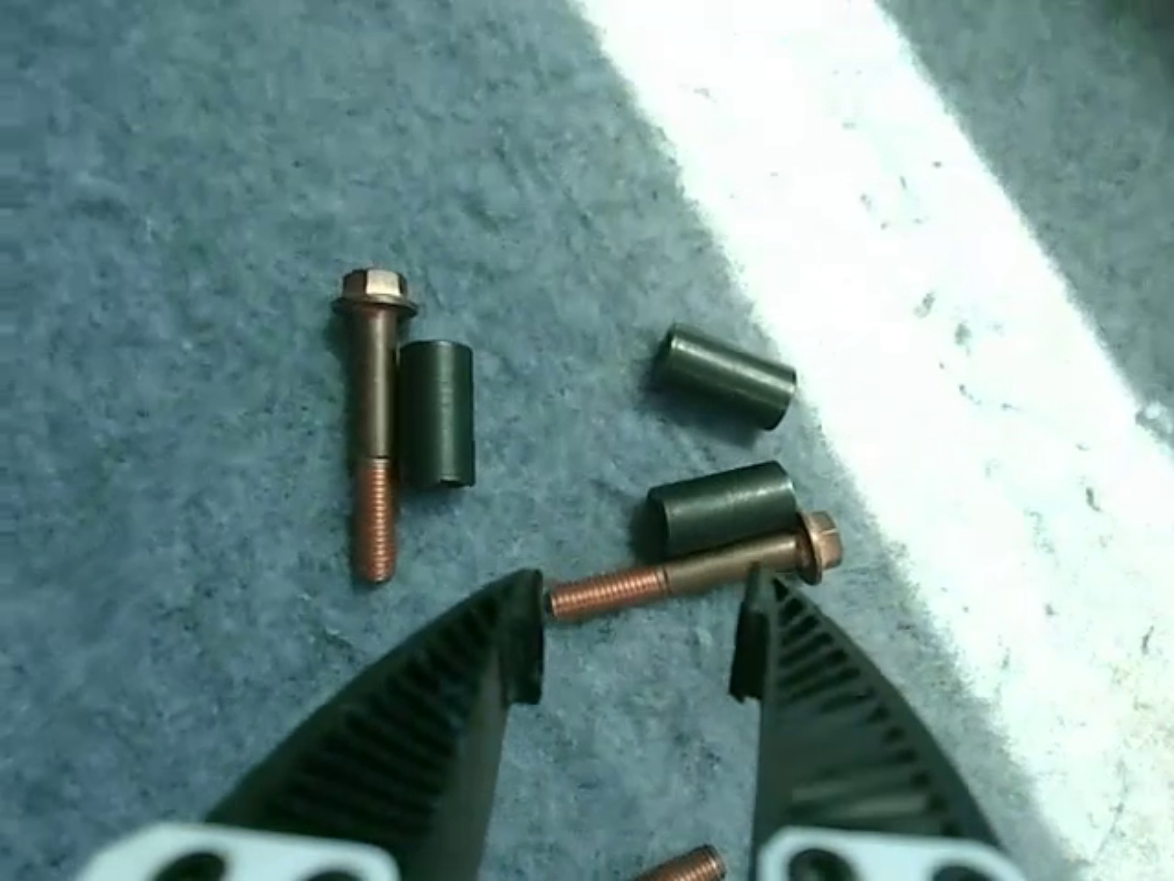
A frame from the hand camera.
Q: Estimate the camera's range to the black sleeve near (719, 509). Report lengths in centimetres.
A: ~20 centimetres
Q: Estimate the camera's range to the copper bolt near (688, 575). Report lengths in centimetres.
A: ~21 centimetres
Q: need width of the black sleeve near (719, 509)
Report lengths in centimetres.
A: ~2 centimetres
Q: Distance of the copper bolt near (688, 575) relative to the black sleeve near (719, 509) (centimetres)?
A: ~2 centimetres
